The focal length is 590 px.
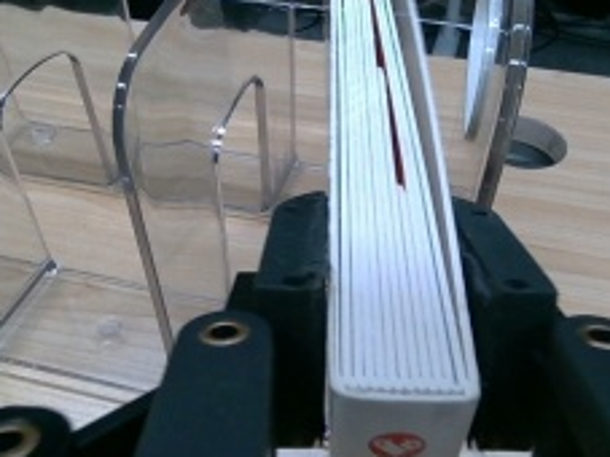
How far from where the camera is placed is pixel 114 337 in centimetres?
22.7

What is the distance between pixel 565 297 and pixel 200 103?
167 mm

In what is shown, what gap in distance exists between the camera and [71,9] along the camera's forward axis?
9.35 inches

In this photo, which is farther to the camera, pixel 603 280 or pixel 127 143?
pixel 603 280

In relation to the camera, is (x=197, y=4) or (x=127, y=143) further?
(x=197, y=4)

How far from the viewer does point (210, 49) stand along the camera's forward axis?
17.3cm

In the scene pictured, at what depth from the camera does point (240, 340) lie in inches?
2.78

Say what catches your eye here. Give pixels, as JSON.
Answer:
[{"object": "book", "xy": [396, 173]}]

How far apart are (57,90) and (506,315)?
1.154 feet

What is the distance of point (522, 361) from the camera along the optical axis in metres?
0.07

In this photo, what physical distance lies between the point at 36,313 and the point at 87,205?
67 millimetres

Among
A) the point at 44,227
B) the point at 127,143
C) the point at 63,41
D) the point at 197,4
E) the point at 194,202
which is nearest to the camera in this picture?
the point at 127,143

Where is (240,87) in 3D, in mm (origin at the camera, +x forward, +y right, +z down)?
(207, -23, -50)

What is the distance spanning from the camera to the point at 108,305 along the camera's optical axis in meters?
0.24

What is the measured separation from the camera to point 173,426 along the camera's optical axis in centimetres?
5.7

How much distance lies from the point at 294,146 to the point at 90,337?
0.13 metres

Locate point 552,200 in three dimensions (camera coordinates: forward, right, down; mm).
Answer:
(282, 122, -14)

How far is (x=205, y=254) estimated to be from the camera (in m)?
0.20
